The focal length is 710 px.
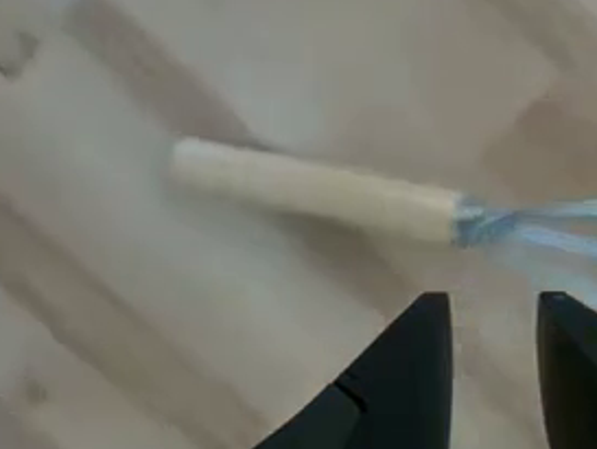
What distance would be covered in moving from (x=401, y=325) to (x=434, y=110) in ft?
0.485

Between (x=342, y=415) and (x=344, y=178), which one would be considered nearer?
(x=342, y=415)

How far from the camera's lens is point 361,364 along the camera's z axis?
8.0 centimetres

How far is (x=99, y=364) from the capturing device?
10.39 inches

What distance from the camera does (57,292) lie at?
262mm

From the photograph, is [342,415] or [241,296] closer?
[342,415]

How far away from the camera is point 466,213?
0.755 feet

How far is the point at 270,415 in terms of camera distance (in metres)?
0.255

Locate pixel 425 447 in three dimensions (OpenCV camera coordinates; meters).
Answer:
(0.013, 0.022, 0.069)

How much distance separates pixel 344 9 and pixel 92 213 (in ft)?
0.353

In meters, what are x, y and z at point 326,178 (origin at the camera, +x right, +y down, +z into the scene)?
(0.010, -0.015, 0.237)

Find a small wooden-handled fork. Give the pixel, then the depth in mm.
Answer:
(399, 202), 234 mm

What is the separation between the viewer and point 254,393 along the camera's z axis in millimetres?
255

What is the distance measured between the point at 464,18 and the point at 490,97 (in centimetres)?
2.6

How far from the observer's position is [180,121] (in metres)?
0.244

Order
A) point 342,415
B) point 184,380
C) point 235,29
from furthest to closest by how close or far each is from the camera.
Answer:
point 184,380 → point 235,29 → point 342,415

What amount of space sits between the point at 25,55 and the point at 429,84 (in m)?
0.132

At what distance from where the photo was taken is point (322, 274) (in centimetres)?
24.3
